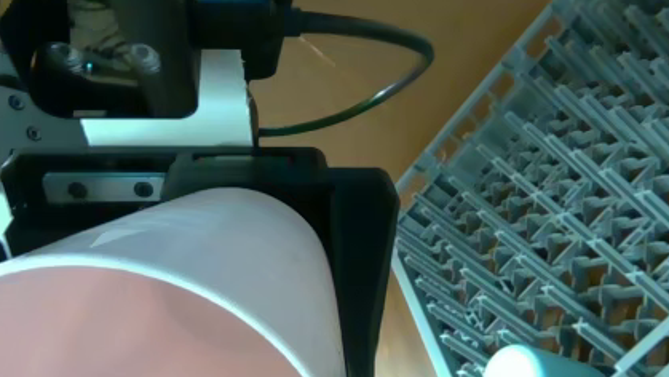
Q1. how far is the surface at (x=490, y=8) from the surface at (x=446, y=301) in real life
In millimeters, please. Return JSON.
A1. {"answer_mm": 470}

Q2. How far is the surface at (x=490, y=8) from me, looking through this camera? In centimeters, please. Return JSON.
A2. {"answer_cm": 81.6}

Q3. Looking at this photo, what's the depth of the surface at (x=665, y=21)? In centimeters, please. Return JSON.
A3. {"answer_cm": 52.1}

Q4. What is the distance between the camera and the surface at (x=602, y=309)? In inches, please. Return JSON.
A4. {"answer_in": 18.1}

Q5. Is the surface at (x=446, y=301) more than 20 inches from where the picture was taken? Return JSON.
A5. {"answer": true}

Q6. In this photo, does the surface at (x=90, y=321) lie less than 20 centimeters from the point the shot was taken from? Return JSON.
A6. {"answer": true}

